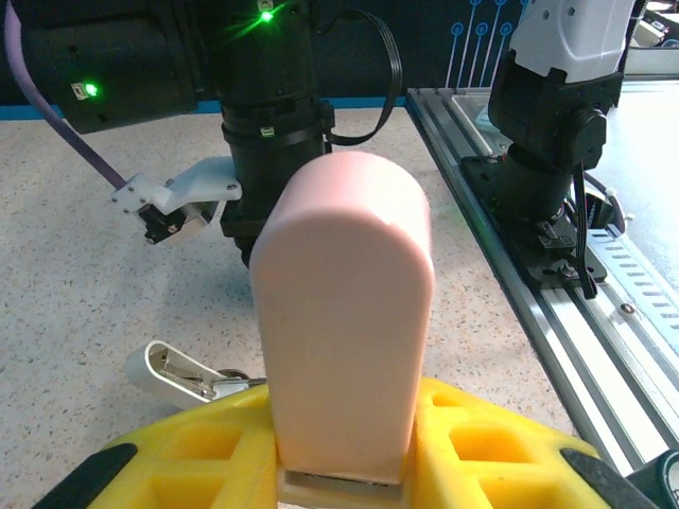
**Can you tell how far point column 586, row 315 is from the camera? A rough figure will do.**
0.32 metres

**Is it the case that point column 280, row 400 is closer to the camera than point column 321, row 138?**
Yes

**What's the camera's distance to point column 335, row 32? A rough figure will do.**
0.57 metres

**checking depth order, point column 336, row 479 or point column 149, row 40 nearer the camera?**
Point column 336, row 479

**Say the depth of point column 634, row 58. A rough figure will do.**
0.69 metres

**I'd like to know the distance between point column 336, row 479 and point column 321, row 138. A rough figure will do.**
0.21 metres

